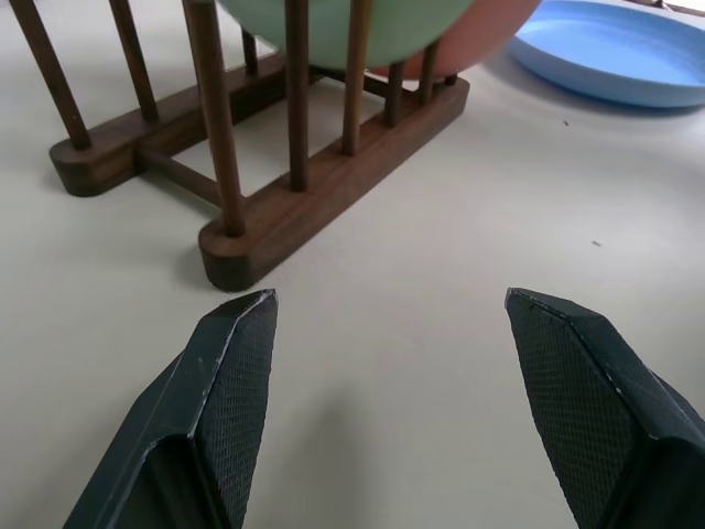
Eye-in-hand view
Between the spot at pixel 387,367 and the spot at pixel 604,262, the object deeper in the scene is the spot at pixel 604,262.
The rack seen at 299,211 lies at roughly 18.9 centimeters from the camera.
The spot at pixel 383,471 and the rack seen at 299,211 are 11.0 centimeters apart.
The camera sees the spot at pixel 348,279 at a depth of 18.5 centimeters.
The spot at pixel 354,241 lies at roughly 20.2 centimeters from the camera.
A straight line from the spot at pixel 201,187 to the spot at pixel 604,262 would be 19.0 centimeters long.
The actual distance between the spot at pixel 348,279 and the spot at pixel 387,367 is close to 4.6 centimeters.
